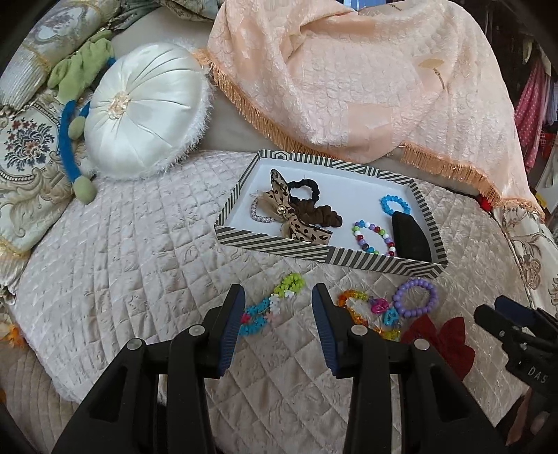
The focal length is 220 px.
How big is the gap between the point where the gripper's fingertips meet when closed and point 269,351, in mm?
104

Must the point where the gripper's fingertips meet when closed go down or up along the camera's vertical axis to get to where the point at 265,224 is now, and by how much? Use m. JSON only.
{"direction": "up", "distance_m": 0.049}

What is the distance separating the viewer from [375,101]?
36.4 cm

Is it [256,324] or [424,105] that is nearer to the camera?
[256,324]

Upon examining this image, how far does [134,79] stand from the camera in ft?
0.99

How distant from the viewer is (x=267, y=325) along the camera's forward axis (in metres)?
0.21

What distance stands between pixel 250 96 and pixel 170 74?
0.20 m

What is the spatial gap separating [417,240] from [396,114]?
0.933ft

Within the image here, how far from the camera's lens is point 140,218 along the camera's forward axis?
0.32 metres

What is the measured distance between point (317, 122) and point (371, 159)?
0.494 feet

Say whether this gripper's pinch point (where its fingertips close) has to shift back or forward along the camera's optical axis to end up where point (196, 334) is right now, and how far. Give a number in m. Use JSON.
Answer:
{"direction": "back", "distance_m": 0.058}

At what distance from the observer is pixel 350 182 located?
404mm

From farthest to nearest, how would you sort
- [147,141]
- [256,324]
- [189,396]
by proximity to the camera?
[147,141] > [256,324] > [189,396]

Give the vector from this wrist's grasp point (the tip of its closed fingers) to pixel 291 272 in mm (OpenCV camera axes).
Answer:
(15, 13, 132)

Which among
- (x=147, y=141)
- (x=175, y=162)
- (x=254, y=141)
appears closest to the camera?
(x=147, y=141)

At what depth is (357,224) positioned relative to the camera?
1.030 ft

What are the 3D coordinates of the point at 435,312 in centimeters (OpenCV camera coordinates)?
(21.1, 10.5, 21.9)

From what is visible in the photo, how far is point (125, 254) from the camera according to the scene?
26.4 centimetres

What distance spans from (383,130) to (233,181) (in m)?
0.33

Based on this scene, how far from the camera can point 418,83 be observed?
1.045 ft

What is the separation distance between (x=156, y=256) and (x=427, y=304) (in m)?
0.38

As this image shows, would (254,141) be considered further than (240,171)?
Yes

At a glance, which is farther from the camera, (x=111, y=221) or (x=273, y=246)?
(x=111, y=221)

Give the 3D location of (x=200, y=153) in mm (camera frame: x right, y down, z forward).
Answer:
(-210, -213, 511)

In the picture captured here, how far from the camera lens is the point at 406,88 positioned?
0.33 meters

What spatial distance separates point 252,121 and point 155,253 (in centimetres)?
36.9

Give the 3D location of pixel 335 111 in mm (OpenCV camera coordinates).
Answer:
(120, -264, 397)
